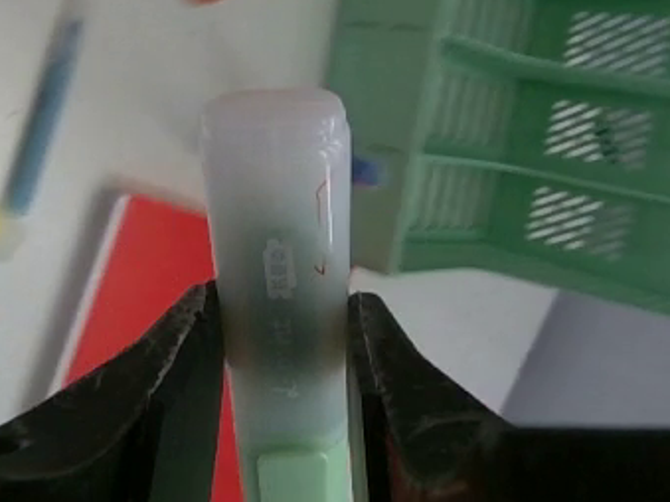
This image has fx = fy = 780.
Check whether the pale green highlighter at (x=279, y=329) lies at a greater depth than the spot at (x=473, y=137). Return a boolean.
False
Check whether the spot at (x=566, y=153) lies at a greater depth than the spot at (x=165, y=159). Return a boolean.
True
Check whether the spot at (x=362, y=388) lies at a greater depth than the spot at (x=661, y=386). Return a boolean.
False
Check whether the spot at (x=12, y=76) lies at a greater depth than the spot at (x=289, y=85). Return a boolean.
False
What's the distance between the pale green highlighter at (x=279, y=329) and the spot at (x=362, y=388)?
4.8 cm.
